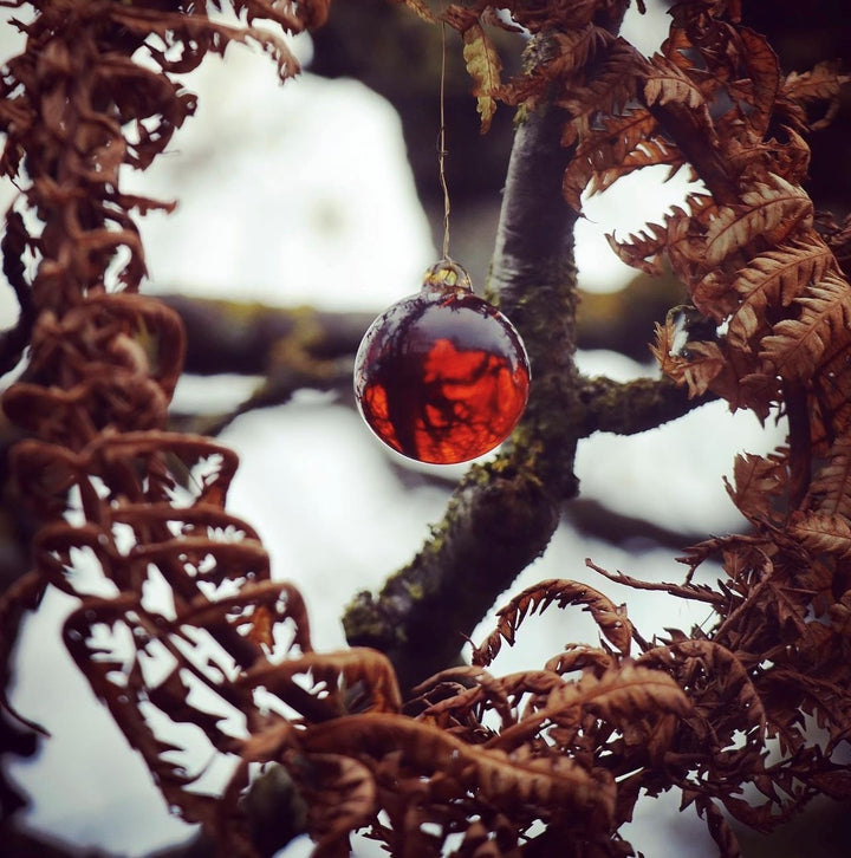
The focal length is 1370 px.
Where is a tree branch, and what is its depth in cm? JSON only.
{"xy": [537, 450], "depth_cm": 56.8}
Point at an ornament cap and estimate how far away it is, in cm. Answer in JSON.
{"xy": [447, 275], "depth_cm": 49.6}
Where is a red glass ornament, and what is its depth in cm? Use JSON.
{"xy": [442, 372], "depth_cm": 44.9}
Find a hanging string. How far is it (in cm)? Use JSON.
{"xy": [442, 142], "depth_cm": 50.0}
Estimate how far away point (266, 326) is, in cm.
69.2
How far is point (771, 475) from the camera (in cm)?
48.2
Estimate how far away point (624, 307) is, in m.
0.739
